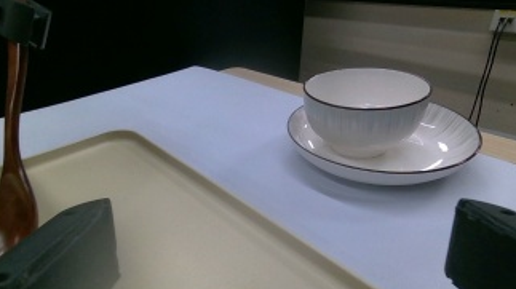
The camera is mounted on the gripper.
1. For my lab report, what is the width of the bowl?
10.0 centimetres
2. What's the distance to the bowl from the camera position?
27.7 centimetres
